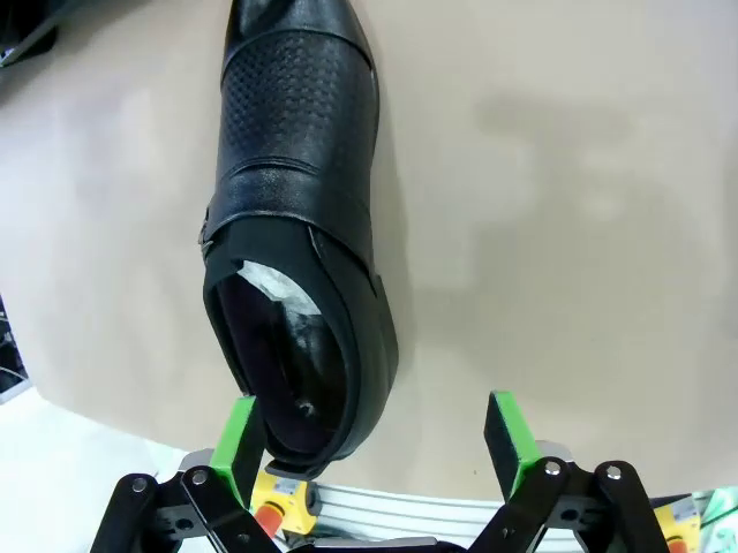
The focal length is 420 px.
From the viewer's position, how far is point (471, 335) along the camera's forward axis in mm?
236

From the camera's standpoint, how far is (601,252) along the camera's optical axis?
19.8 cm

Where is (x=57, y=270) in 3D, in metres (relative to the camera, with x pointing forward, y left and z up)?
(0.347, 0.319, 0.015)

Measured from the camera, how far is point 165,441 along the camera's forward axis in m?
0.37

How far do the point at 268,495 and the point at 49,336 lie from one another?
332 mm

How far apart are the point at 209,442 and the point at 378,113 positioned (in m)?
0.31

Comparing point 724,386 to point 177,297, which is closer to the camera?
point 724,386

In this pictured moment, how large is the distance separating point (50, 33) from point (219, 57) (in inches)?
8.60

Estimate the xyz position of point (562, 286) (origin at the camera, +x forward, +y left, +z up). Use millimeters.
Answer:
(211, -105, -1)

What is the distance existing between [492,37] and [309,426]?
0.21 metres

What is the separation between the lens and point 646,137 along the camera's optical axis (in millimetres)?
172

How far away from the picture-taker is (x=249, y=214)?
152 mm

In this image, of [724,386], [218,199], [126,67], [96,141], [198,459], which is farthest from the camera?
[96,141]

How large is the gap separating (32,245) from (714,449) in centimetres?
64.8

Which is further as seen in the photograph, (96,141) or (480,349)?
(96,141)

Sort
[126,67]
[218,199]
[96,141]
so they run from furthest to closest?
1. [96,141]
2. [126,67]
3. [218,199]

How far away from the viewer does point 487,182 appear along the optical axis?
207mm

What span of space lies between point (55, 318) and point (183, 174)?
0.27 m

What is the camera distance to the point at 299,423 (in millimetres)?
193

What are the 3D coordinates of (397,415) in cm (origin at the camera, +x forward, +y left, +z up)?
(26.9, -1.9, -8.7)

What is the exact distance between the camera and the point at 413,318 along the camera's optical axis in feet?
0.80

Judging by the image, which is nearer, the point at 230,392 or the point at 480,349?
the point at 480,349

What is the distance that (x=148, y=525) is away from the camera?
0.08 m
